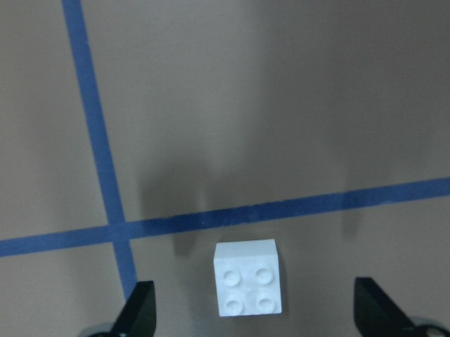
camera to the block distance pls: 16.0 cm
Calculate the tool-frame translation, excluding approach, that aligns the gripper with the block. 0.3 cm left, 1.0 cm up
